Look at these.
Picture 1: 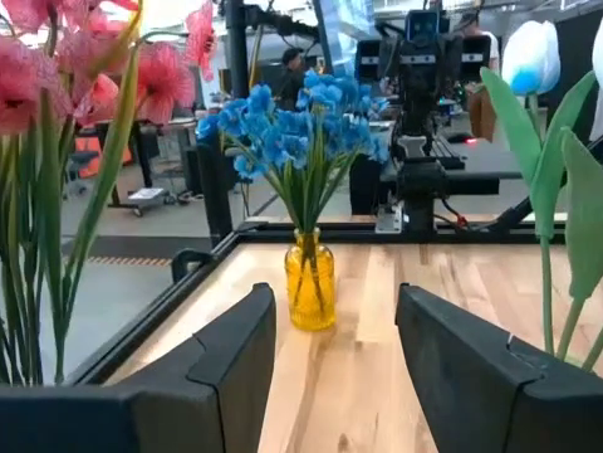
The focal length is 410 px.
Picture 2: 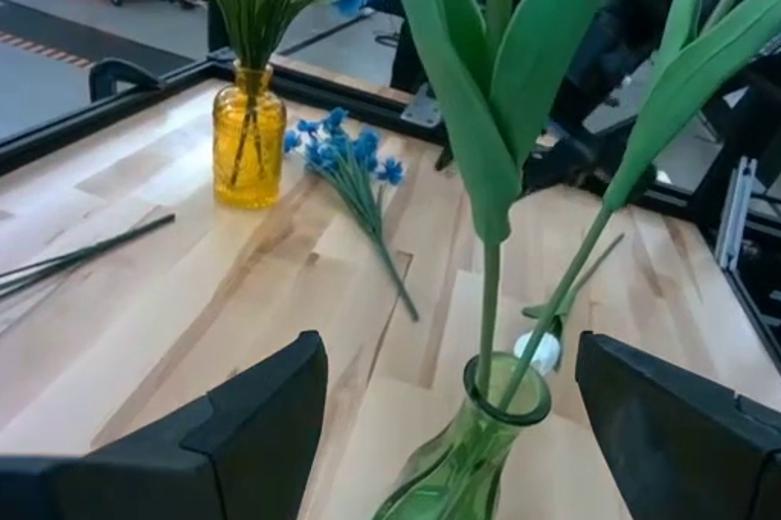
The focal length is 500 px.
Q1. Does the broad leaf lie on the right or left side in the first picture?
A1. Right

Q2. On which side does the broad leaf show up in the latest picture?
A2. Right

